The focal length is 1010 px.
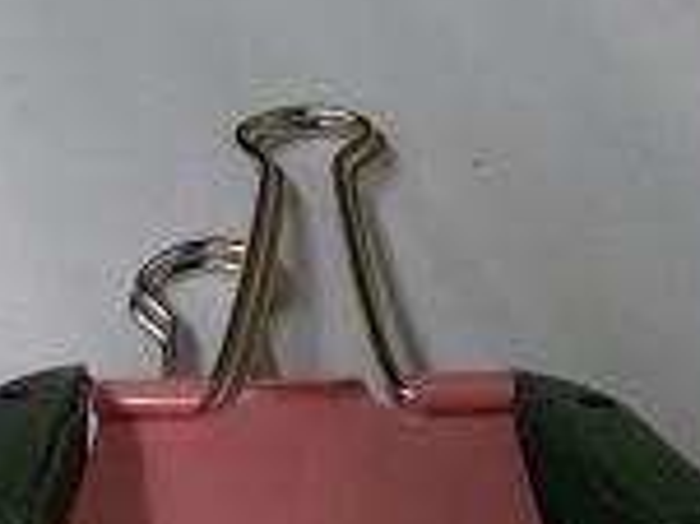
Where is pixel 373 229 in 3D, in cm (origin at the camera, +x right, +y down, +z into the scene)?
(0.2, -0.4, 13.4)

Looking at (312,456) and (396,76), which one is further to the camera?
(396,76)

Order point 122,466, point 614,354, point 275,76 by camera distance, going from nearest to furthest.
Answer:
point 122,466 < point 614,354 < point 275,76

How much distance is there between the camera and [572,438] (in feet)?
0.25

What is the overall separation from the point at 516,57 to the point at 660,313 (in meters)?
0.04

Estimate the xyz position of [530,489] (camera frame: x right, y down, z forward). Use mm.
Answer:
(13, 17, 77)

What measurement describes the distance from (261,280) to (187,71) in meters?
0.04

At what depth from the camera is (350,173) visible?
13.6 cm

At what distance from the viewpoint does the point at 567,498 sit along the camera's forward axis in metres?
0.07

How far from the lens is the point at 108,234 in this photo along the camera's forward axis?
0.13 metres

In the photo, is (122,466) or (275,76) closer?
(122,466)

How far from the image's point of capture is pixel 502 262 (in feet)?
0.43

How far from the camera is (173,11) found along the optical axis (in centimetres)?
15.3

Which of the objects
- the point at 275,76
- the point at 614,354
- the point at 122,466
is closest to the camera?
the point at 122,466

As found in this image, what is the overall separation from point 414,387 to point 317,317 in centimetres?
4.6

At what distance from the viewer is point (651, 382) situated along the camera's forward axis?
0.407 ft

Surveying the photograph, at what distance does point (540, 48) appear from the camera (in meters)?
0.15

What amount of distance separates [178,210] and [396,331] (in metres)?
0.03

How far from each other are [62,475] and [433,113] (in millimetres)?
87

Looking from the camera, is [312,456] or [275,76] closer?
[312,456]

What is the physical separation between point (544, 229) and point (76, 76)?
6.9cm

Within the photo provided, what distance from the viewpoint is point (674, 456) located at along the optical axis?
2.99 inches

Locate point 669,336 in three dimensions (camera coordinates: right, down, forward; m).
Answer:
(0.037, 0.009, 0.127)
